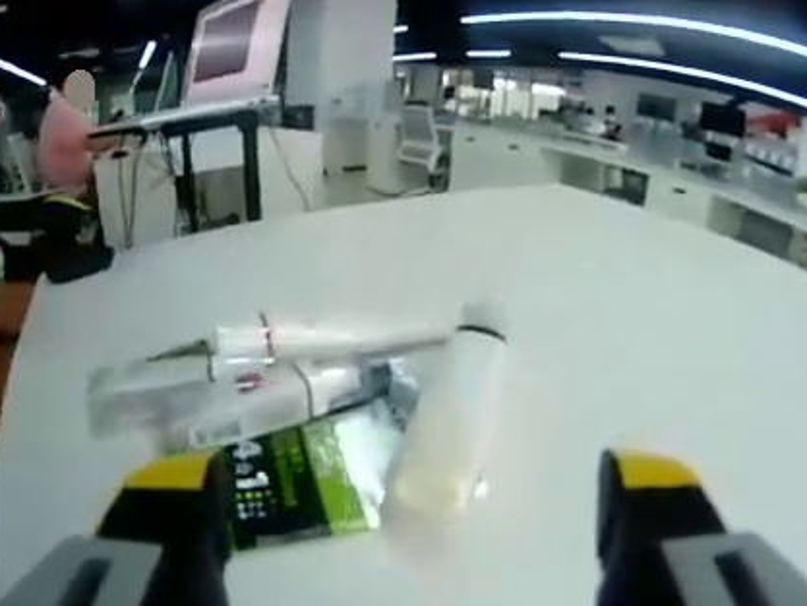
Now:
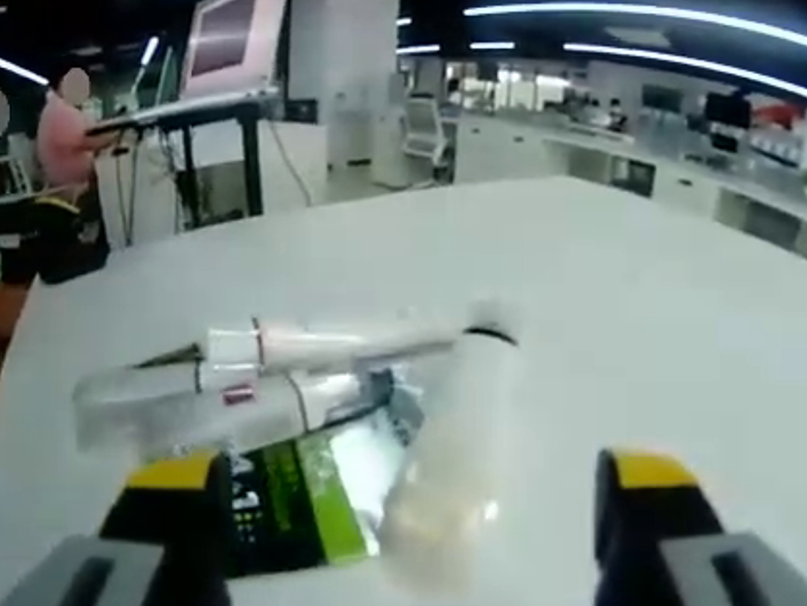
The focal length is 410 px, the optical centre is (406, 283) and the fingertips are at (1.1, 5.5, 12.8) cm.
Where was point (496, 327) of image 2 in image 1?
[488, 325]
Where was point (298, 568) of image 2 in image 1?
[305, 540]
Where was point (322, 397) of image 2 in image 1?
[326, 387]
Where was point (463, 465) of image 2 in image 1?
[456, 450]
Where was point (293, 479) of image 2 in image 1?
[298, 460]
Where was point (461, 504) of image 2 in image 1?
[454, 486]
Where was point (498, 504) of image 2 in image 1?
[489, 485]
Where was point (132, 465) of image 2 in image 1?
[139, 458]
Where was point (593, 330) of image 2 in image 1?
[580, 329]
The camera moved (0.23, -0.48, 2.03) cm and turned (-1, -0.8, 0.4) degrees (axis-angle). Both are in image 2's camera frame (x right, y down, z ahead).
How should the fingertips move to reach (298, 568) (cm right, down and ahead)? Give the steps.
Same point in image 1: (305, 540)
Lens distortion: too large to triangulate
Estimated depth ≈ 13.4 cm
Right of the camera ≈ -4.4 cm
Down from the camera ≈ 11.7 cm
Offset = (right, down, depth) - fingertips = (-4.4, 11.7, 13.4) - (1.1, 5.5, 12.8) = (-5.5, 6.2, 0.6) cm
Would closing now pinch that exact spot? no
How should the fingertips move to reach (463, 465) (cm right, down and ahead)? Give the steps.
Same point in image 1: (456, 450)
Lens distortion: too large to triangulate
Estimated depth ≈ 16.2 cm
Right of the camera ≈ 2.4 cm
Down from the camera ≈ 7.8 cm
Offset = (right, down, depth) - fingertips = (2.4, 7.8, 16.2) - (1.1, 5.5, 12.8) = (1.3, 2.3, 3.4) cm
Would closing now pinch that exact spot? no
